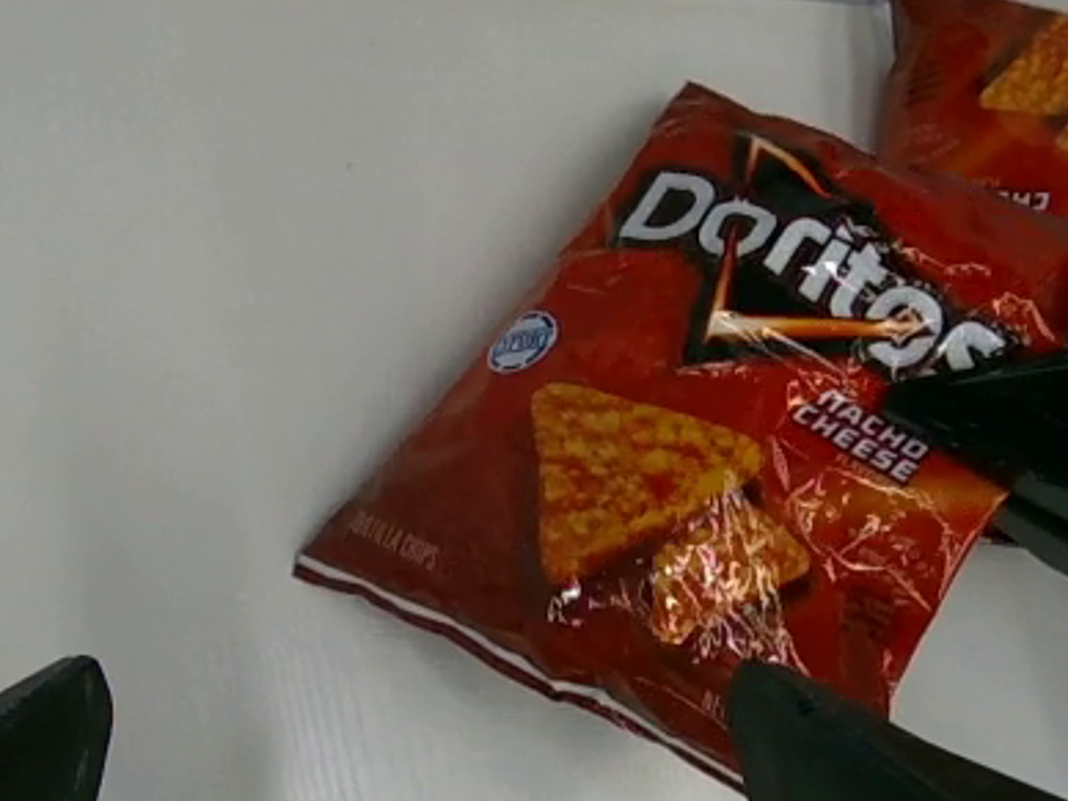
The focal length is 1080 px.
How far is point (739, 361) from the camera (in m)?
0.308
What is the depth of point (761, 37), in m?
0.425
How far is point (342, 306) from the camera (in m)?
0.348
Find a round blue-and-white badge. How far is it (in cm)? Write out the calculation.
Location: (529, 337)
Endpoints: (498, 370), (550, 317)
Apparent size = √((550 - 498)² + (370 - 317)²) = 74 px
Actual size ≈ 2.3 cm
Distance from the camera = focal length × actual size / apparent size = 1080 × 2.3 / 74 = 33.6 cm
